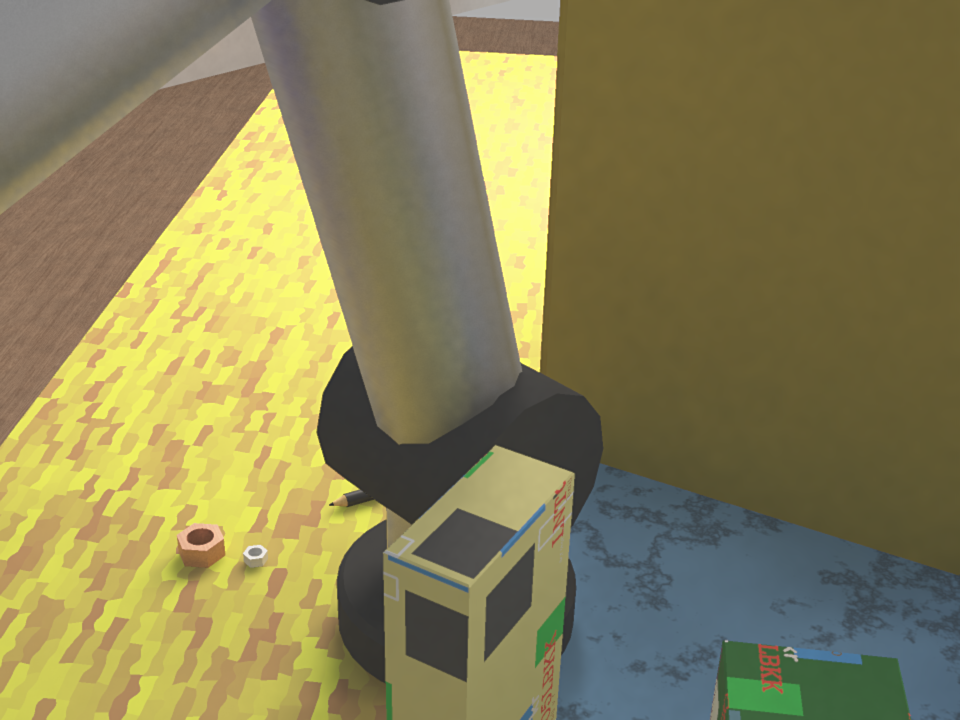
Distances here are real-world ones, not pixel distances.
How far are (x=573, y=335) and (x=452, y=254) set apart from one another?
0.297 meters

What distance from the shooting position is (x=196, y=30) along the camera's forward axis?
17.00 inches

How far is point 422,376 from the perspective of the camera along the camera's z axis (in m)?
0.594

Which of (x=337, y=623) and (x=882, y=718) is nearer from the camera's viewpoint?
(x=882, y=718)

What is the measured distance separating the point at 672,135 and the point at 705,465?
225 millimetres

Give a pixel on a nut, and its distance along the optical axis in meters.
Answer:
[201,545], 0.772 meters

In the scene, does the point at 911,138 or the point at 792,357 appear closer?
the point at 911,138

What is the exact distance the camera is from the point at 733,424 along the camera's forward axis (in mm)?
814

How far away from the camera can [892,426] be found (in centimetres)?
76.1

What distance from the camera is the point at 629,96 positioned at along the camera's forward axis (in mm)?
747

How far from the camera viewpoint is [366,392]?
0.655 meters

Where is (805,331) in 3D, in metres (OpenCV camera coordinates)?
(0.195, -0.017, 0.761)

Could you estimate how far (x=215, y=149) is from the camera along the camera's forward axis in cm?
390.2

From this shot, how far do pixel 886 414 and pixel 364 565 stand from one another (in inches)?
12.70

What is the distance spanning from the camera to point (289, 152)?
4.487 ft

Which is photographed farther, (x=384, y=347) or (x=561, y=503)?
(x=384, y=347)

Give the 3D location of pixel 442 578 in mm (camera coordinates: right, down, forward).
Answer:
(-14, 83, 484)

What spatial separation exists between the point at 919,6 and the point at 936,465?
10.71 inches
